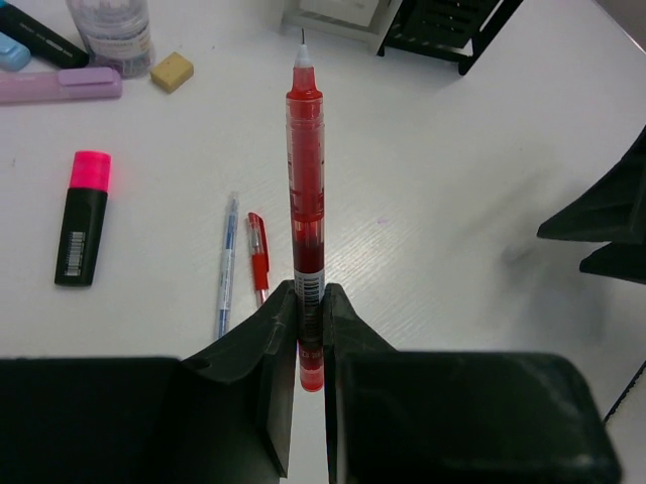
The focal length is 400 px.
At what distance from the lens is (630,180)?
0.959ft

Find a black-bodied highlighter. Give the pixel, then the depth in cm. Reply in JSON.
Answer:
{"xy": [80, 217], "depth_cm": 28.8}

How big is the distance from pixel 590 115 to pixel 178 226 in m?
0.50

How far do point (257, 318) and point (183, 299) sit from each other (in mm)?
213

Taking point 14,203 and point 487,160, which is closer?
point 14,203

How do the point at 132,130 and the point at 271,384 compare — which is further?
the point at 132,130

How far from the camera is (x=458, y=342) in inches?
13.35

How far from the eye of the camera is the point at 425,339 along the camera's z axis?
0.33 metres

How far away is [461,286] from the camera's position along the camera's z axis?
0.36 meters

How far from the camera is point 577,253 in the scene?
0.40 meters

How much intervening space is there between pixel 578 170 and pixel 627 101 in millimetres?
163

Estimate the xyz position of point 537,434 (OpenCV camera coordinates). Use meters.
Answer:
(0.017, 0.015, 0.030)

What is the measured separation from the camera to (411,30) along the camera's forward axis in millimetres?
413

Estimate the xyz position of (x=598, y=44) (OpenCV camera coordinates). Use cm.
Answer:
(37.6, -27.9, 53.8)

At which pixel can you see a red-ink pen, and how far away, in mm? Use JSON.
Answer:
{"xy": [305, 182], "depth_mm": 105}

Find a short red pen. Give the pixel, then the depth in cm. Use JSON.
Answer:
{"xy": [258, 257], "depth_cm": 31.5}

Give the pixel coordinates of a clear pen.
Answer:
(226, 264)

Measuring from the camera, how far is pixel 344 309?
113mm

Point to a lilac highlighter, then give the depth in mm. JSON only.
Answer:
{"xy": [62, 86], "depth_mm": 319}

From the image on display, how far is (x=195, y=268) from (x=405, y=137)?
24.2 centimetres

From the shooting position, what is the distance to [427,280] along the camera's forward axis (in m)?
0.35
